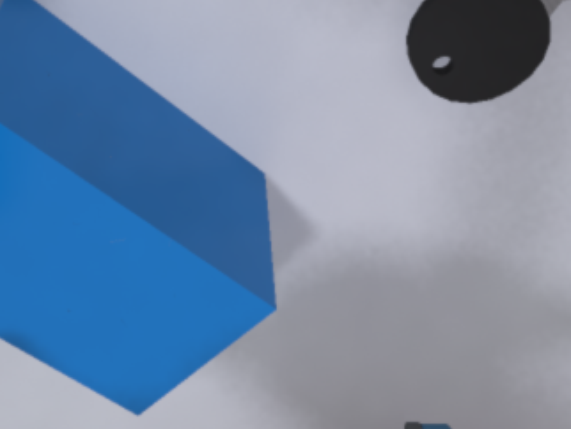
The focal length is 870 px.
the camera and the key at column 516, row 13 more than 0.3 m apart?
(A) No (B) Yes
-> (A) No
Estimate the camera's range to the block at column 70, row 210.
(A) 0.03 m (B) 0.14 m (C) 0.07 m (D) 0.29 m
-> (B) 0.14 m
What's the depth of the surface at column 181, row 73 in this frame?
(A) 0.17 m (B) 0.28 m
-> (A) 0.17 m
Give the depth of the surface at column 525, row 199 relative to the camera.
(A) 0.05 m (B) 0.19 m (C) 0.38 m (D) 0.10 m
-> (B) 0.19 m
Would you say the surface at column 408, row 32 is behind the surface at column 391, row 213, depth-wise, from the camera's view?
(A) No (B) Yes
-> (A) No
From the camera's point of view, is the surface at column 281, row 43 more than 0.3 m away?
(A) No (B) Yes
-> (A) No
Please tell me the depth of the surface at column 412, row 385 as seen from the camera.
(A) 0.03 m (B) 0.23 m (C) 0.12 m (D) 0.06 m
-> (B) 0.23 m
